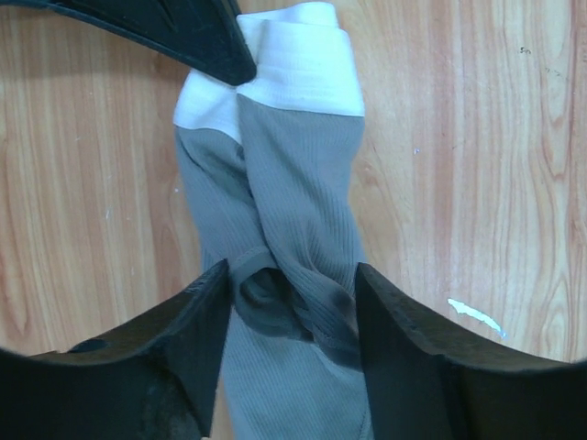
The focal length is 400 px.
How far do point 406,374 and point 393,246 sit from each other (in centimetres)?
11.9

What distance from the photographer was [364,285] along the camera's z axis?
4.82 inches

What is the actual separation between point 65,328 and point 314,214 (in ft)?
0.529

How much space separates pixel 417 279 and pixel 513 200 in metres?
0.058

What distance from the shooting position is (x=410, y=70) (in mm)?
184

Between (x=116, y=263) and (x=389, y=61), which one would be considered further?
(x=116, y=263)

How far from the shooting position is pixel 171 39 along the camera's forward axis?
0.162m

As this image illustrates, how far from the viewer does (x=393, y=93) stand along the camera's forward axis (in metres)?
0.186

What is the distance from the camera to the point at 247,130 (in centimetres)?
16.3

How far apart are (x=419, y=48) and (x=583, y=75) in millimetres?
73

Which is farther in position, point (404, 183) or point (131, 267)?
point (131, 267)

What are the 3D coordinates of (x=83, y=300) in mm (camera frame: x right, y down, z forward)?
(-115, 44, 217)

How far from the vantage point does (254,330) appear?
0.160m

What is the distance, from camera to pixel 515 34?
17.6 cm

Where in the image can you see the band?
(304, 64)

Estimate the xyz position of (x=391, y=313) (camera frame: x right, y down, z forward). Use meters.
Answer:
(0.024, 0.022, 0.095)

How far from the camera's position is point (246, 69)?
0.167m

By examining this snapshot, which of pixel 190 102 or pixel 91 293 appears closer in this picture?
pixel 190 102
